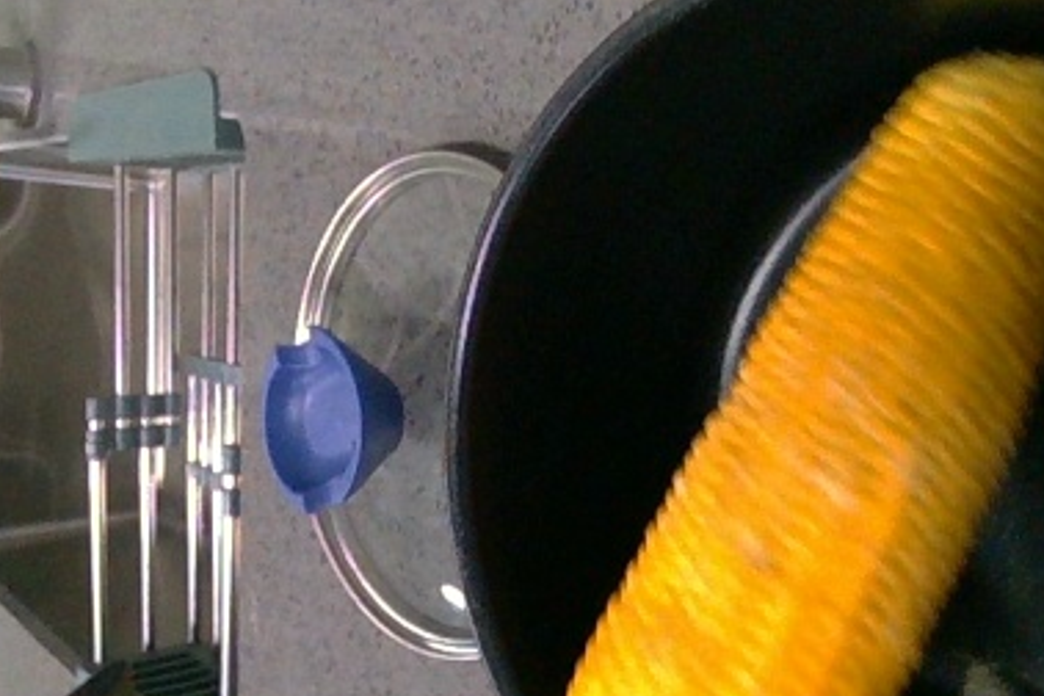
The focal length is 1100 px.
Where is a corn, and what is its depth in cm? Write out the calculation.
Location: (749, 661)
Edges: (726, 398), (978, 524)
Apparent size = √((978 - 726)² + (524 - 398)²) = 282 px
True size ≈ 4.6 cm
Depth = focal length · true size / apparent size = 1100 · 4.6 / 282 = 17.9 cm
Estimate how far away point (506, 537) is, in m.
0.242
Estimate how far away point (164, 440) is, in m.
0.589
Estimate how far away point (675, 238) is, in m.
0.244
